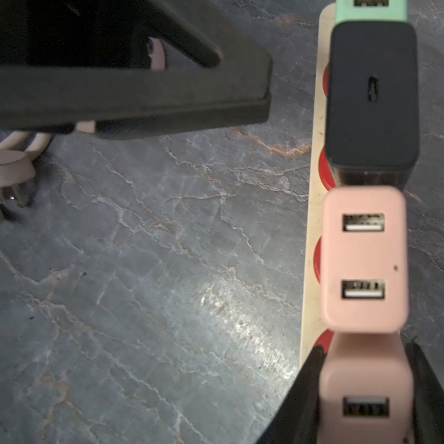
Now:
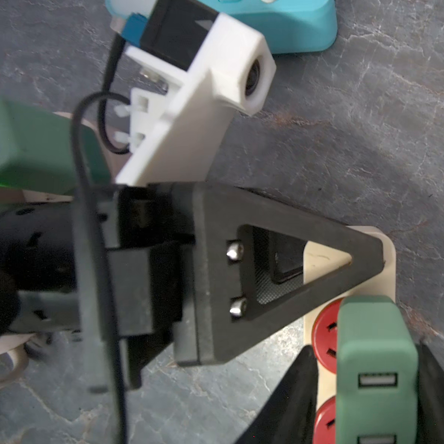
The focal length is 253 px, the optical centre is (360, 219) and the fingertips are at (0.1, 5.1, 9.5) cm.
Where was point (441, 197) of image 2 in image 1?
[420, 85]
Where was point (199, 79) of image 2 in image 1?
out of view
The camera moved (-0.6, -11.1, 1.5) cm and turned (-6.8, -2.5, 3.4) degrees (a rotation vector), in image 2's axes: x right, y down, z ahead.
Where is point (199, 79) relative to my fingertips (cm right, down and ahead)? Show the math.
In image 1: out of view, so can't triangulate
Depth ≈ 10.6 cm
Right of the camera ≈ -6.8 cm
Down from the camera ≈ -5.5 cm
Offset = (right, down, depth) - fingertips = (-6.8, -5.5, 10.6) - (0.1, 5.1, 9.5) = (-6.9, -10.6, 1.1) cm
Between the fingers? no
